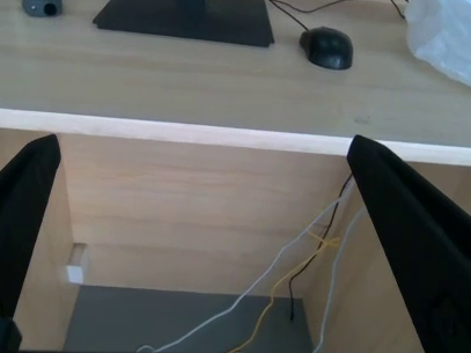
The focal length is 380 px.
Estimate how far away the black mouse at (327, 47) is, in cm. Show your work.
Actual size ≈ 6.1 cm
Opposite edges: (300, 44), (352, 51)
Size in pixels = √((352 − 300)² + (51 − 44)²) = 52 px
Depth = focal length × actual size / size in pixels = 380 × 6.1 / 52 = 44.6 cm
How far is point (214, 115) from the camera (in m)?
0.33
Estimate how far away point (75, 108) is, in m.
0.32
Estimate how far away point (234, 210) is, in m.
1.05
